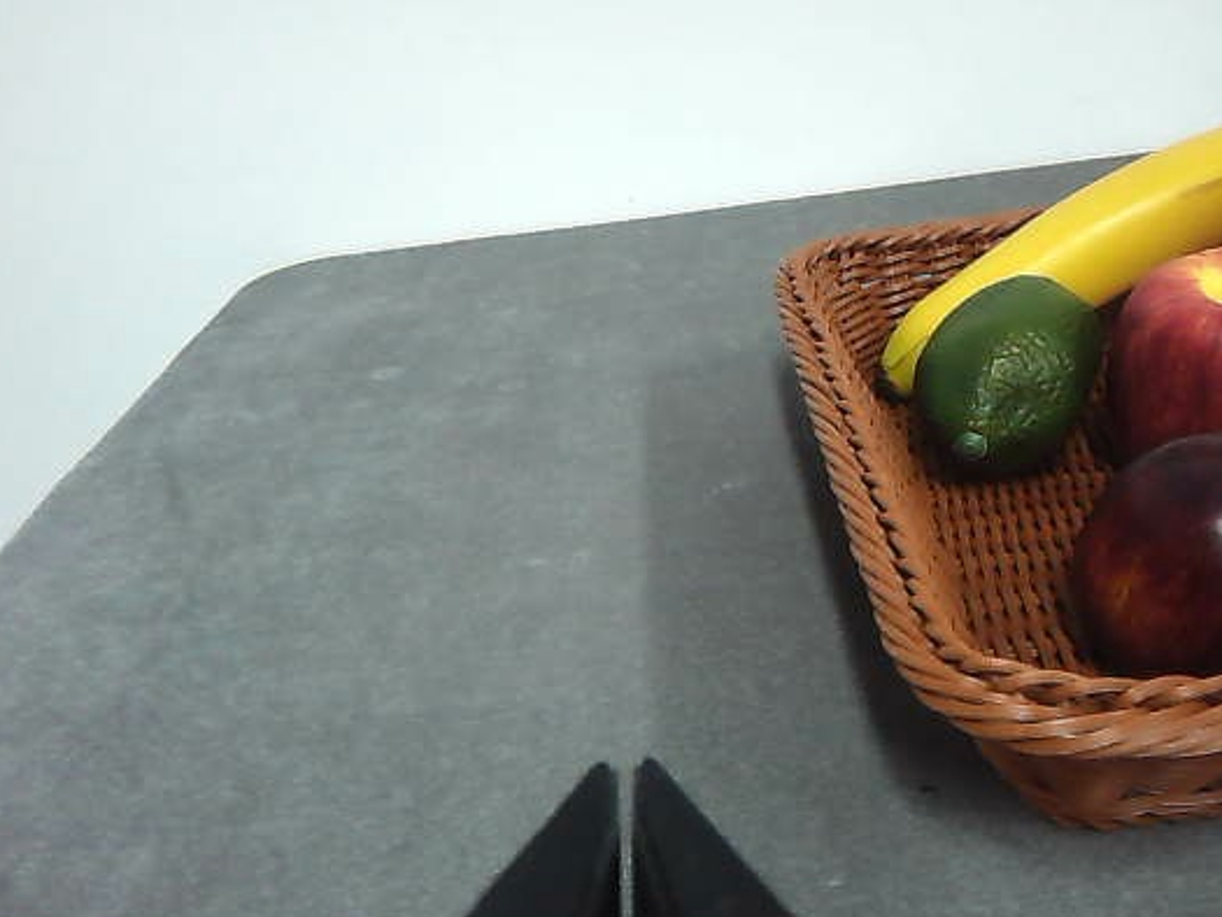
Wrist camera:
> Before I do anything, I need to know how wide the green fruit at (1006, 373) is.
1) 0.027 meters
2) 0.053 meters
2
